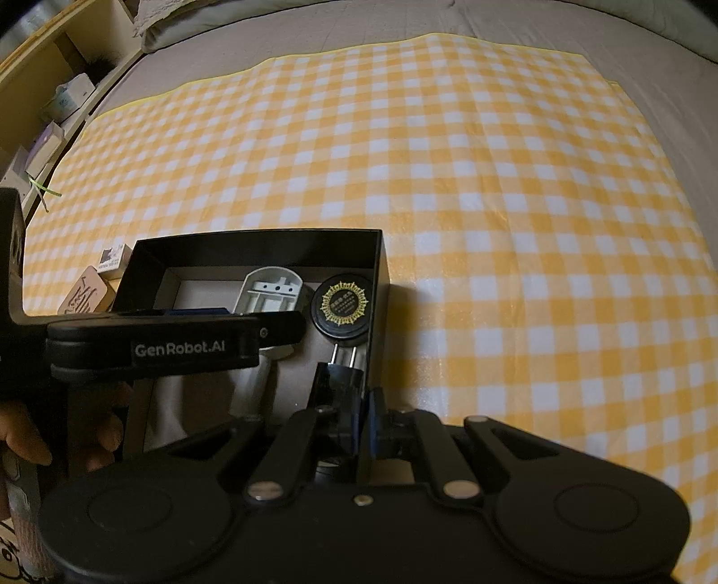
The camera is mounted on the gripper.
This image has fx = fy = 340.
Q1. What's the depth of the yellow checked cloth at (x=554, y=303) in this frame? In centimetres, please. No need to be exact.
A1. 23

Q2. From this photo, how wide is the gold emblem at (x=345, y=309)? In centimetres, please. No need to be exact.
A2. 3

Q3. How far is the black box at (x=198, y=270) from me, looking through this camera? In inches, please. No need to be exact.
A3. 11

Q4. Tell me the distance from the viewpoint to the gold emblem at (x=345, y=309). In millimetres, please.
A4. 236

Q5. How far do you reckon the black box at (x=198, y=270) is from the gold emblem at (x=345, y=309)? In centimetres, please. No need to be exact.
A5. 14

